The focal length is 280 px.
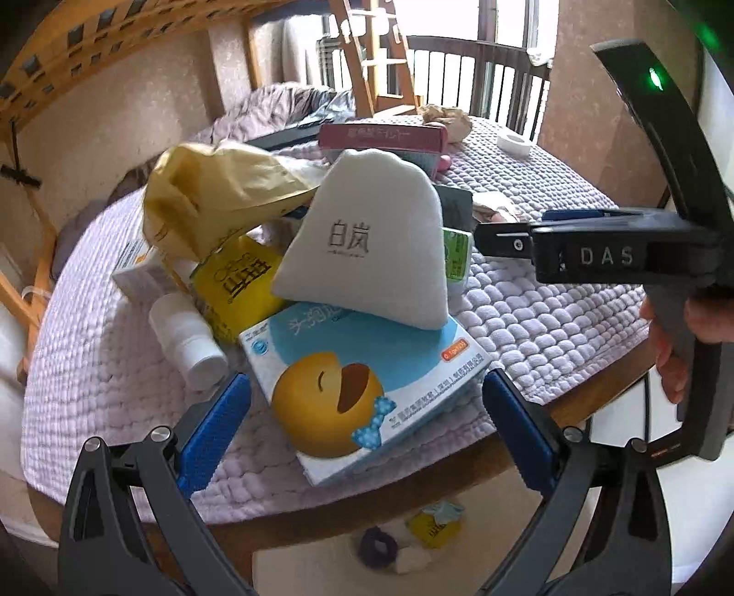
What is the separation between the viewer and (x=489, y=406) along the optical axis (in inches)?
3.91

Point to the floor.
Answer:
(309, 567)

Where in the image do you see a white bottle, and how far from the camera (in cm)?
[188,339], 12.0 cm

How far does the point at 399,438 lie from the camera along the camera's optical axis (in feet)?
0.330

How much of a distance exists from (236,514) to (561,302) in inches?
8.47

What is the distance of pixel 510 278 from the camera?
6.43 inches

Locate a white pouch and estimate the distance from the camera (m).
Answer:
(371, 243), 0.106 m

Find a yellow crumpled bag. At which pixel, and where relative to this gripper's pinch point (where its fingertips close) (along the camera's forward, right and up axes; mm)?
[215,201], offset (-12, -73, 83)

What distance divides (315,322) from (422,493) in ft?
0.295

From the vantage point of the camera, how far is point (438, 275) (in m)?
0.109

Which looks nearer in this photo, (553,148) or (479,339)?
(479,339)

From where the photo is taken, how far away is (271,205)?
14.0 cm

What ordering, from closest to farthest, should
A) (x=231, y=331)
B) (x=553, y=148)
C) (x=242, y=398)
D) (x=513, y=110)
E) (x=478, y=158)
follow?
(x=242, y=398)
(x=231, y=331)
(x=478, y=158)
(x=553, y=148)
(x=513, y=110)

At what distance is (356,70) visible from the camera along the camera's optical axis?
87.6 centimetres

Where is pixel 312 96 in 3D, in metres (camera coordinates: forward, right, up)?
(1.534, -0.354, 1.387)

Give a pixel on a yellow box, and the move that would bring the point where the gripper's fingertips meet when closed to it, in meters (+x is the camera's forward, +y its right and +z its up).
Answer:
(238,289), offset (0.013, -0.068, 0.040)

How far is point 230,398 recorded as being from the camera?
3.64 inches

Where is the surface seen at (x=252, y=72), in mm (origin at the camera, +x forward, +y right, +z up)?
(1652, -945, 1908)

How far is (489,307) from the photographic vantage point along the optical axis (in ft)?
0.494

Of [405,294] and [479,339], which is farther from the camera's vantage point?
[479,339]

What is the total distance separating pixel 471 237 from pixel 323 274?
9.0 centimetres

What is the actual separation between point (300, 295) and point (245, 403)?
0.052 meters
